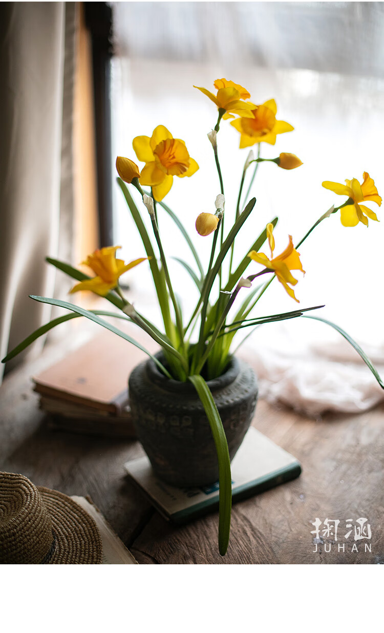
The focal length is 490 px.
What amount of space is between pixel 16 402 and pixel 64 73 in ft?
3.09

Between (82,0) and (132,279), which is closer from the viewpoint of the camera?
(82,0)

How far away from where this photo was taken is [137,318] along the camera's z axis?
65 cm

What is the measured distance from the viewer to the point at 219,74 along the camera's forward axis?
141cm

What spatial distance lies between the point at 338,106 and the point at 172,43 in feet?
1.76

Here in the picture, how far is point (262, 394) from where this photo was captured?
126 centimetres

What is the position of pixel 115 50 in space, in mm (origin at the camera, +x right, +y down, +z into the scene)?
(-240, -831, 1538)

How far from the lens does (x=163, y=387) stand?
810 mm

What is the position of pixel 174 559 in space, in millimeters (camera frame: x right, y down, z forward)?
(-28, 391, 791)

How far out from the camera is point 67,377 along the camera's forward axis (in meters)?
1.12

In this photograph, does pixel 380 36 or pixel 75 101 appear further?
pixel 75 101

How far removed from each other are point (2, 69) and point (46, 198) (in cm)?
32

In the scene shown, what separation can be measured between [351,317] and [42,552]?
1063 mm

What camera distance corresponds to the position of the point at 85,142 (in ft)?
5.55

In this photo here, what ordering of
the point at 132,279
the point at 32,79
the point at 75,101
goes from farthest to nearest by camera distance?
the point at 132,279, the point at 75,101, the point at 32,79

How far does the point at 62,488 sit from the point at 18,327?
545 millimetres

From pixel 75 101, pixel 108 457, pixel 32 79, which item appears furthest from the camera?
pixel 75 101

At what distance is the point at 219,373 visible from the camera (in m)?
0.87

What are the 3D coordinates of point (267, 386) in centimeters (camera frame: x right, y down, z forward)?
(20, 18, 129)

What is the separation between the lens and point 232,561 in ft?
2.57

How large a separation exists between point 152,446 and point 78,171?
1010mm

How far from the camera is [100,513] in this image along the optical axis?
0.86m
